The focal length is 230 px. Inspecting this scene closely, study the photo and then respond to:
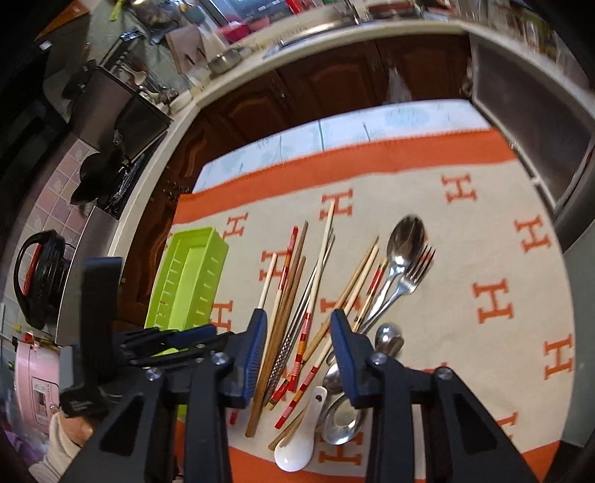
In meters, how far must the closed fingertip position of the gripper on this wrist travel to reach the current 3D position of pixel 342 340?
0.038

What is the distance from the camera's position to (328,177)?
1.078 ft

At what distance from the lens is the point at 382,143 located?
0.315 meters

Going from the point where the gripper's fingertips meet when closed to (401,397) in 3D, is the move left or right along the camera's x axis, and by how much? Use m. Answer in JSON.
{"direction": "right", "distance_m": 0.032}

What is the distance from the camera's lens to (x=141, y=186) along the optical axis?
1.574 ft

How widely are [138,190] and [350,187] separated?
0.532 meters

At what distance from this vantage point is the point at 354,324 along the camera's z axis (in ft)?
0.720

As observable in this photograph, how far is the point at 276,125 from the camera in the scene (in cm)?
81.5

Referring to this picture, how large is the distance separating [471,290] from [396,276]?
8.8 cm

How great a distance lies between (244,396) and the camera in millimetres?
66

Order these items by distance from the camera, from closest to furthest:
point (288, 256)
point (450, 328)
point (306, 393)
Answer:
1. point (450, 328)
2. point (306, 393)
3. point (288, 256)

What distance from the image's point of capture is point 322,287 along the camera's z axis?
0.858ft

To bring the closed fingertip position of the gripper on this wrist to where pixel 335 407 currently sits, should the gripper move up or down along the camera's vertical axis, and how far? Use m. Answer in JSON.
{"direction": "down", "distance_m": 0.110}

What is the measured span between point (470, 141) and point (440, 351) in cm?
31.0

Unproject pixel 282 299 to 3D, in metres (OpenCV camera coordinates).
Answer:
(-0.020, 0.052, 0.271)

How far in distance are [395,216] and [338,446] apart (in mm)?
270

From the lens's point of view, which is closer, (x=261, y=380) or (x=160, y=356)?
(x=160, y=356)

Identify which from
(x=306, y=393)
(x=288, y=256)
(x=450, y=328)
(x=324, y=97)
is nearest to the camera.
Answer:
(x=450, y=328)

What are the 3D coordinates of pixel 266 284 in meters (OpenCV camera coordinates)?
(-0.041, 0.037, 0.293)

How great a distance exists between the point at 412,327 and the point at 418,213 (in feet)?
0.441

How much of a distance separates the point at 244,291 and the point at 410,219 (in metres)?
0.230

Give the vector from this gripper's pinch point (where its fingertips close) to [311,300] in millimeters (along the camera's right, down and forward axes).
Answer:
(13, 14, 124)

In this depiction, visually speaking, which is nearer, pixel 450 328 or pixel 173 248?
pixel 450 328

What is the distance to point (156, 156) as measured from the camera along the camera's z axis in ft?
1.786

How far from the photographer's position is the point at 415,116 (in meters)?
0.322

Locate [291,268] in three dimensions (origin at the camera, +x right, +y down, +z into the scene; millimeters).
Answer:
(-8, 16, 286)

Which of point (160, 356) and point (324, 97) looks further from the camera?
point (324, 97)
